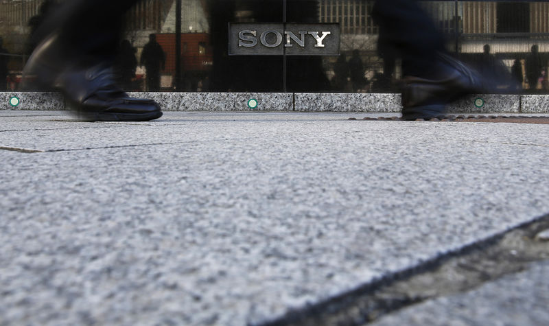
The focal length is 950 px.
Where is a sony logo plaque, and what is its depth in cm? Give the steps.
Position in the image: (283, 39)
Edges: (228, 39), (340, 40)
Size in pixels = √((340 − 228)² + (40 − 39)²) = 112 px
True size ≈ 54.4 cm
Distance from the camera = focal length × true size / size in pixels = 950 × 54.4 / 112 = 461.4 cm
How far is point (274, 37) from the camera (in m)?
4.65
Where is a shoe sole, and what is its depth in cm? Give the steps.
Position in the image: (117, 116)
Edges: (77, 117), (161, 116)
Size in pixels = √((161 − 77)² + (117 − 116)²) = 84 px
True size ≈ 28.1 cm
Distance from the camera = focal length × true size / size in pixels = 950 × 28.1 / 84 = 317.8 cm
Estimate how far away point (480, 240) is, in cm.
204.6
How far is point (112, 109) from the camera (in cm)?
317.7
